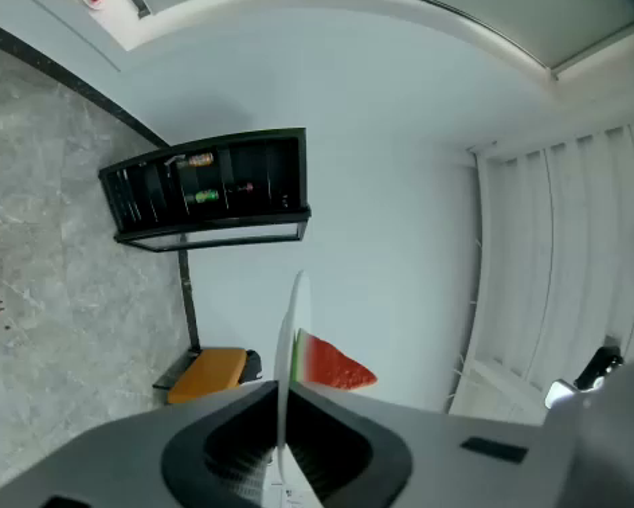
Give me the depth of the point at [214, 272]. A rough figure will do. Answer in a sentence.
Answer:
The depth is 1.4 m.
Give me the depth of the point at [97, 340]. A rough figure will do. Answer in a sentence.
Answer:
The depth is 0.6 m.
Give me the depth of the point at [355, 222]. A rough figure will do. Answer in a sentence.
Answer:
The depth is 1.5 m.
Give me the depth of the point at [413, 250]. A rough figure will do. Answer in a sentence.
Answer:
The depth is 1.6 m.
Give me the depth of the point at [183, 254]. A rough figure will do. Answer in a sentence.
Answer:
The depth is 1.4 m.
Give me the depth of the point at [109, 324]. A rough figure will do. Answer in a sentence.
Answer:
The depth is 0.7 m.
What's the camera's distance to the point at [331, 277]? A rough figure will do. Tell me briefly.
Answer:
Somewhere near 1.5 m.
